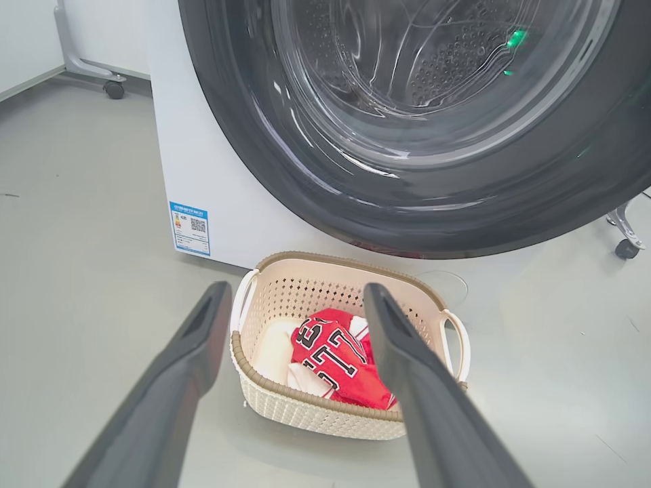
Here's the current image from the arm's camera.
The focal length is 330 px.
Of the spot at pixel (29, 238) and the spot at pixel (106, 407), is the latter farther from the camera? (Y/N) N
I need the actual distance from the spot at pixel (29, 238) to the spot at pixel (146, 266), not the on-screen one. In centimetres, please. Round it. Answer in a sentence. Measured point to point, the spot at pixel (29, 238) and the spot at pixel (146, 266) are 18 cm apart.
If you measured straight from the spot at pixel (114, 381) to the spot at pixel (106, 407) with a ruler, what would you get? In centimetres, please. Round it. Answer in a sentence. The actual distance between the spot at pixel (114, 381) and the spot at pixel (106, 407) is close to 3 cm.
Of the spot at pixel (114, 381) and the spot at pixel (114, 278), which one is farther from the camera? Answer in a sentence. When the spot at pixel (114, 278) and the spot at pixel (114, 381) are compared by camera distance, the farther is the spot at pixel (114, 278).
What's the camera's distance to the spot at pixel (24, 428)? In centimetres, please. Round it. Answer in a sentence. In this image, the depth of the spot at pixel (24, 428) is roughly 33 cm.
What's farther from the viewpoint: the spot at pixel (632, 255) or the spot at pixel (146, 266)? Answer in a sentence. Comparing the spot at pixel (146, 266) and the spot at pixel (632, 255), the more distant object is the spot at pixel (632, 255).
